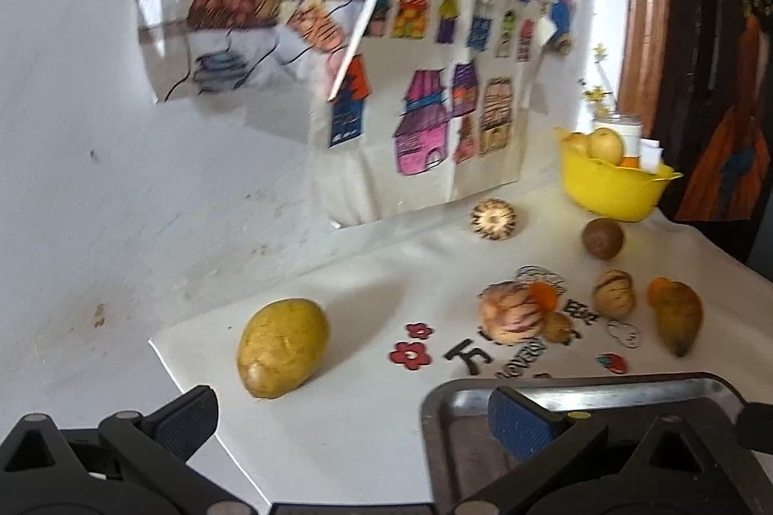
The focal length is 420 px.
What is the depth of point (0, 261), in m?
0.21
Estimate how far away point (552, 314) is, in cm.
33.3
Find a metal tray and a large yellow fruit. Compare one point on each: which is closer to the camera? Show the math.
Metal tray: at (467, 459), depth ≈ 23.1 cm
Large yellow fruit: at (284, 340), depth ≈ 25.4 cm
Comparison: 23.1 < 25.4
Closer: metal tray
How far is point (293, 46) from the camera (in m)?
0.28
